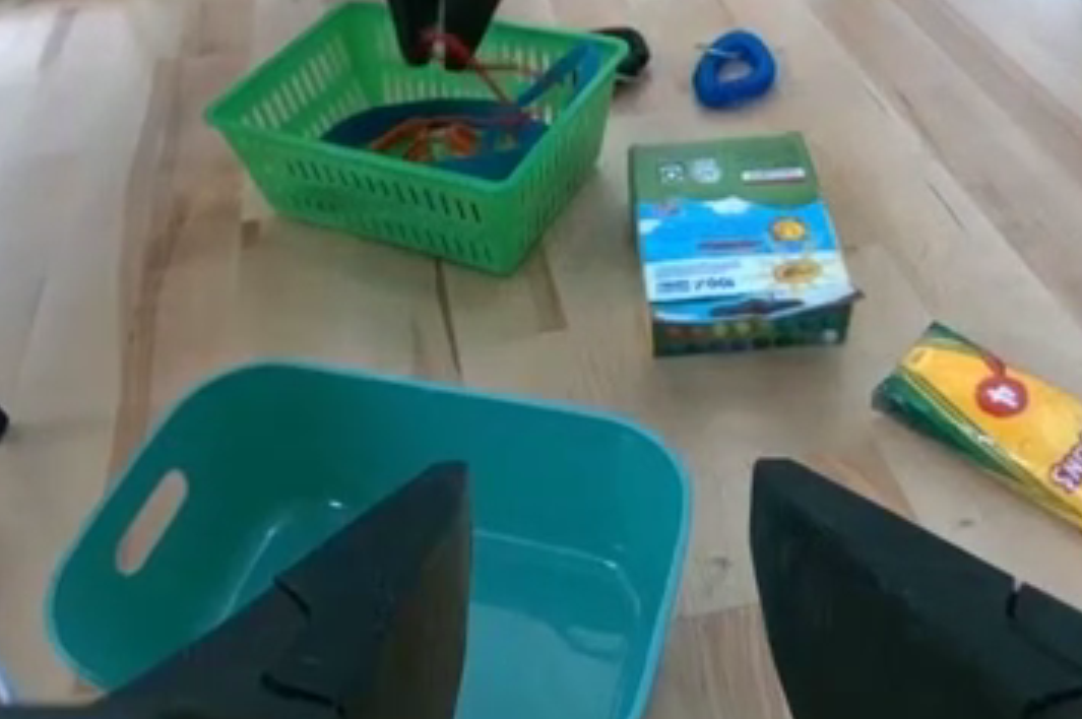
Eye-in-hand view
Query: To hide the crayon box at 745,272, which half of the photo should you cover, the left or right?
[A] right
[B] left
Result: [A] right
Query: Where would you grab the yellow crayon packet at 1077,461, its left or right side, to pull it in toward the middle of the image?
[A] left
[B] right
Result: [A] left
